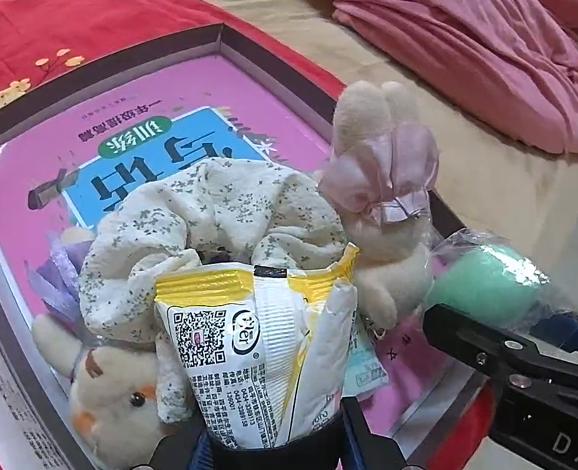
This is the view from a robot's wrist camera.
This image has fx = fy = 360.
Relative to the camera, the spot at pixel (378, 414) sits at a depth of 15.8 cm.
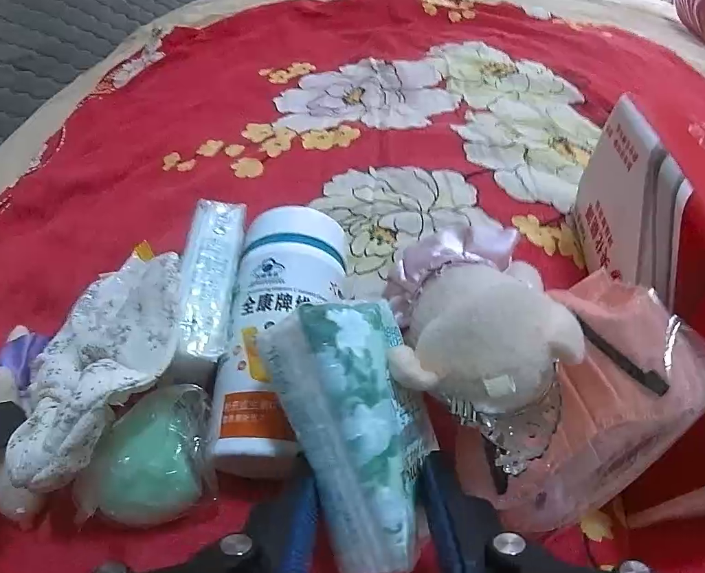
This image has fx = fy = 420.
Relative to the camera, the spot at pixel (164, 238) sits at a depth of 23.5 cm.
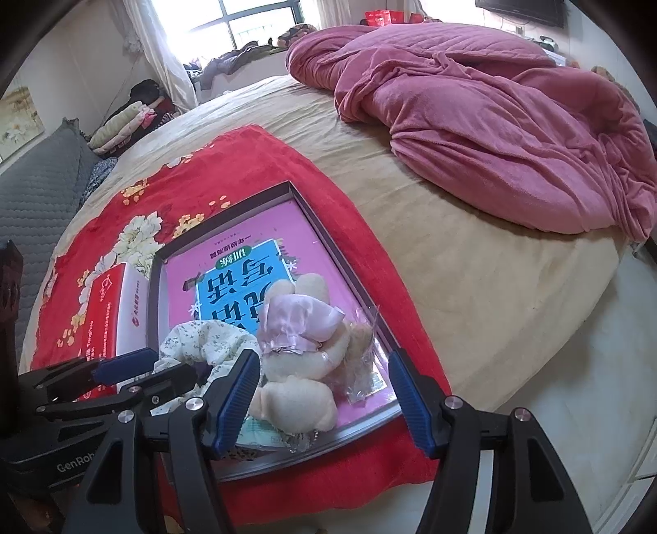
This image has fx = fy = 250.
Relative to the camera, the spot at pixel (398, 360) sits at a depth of 10.7 cm.
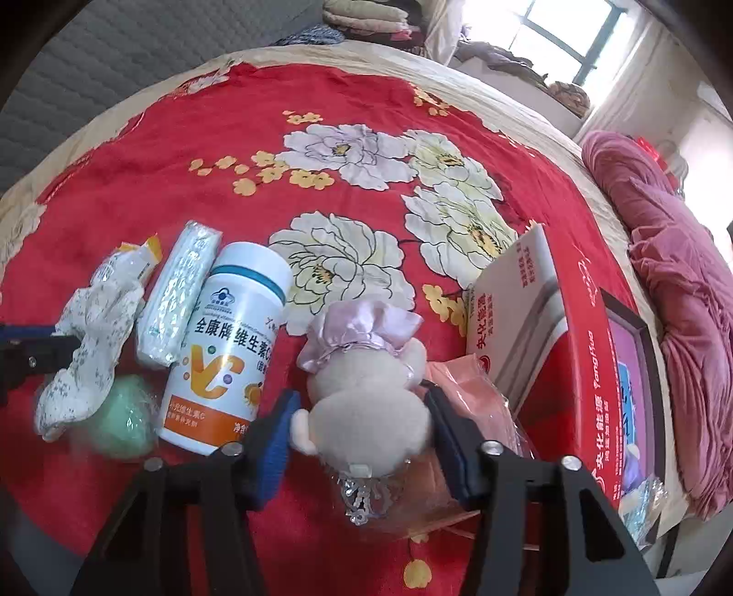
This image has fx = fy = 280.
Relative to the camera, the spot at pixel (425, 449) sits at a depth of 9.3 cm.
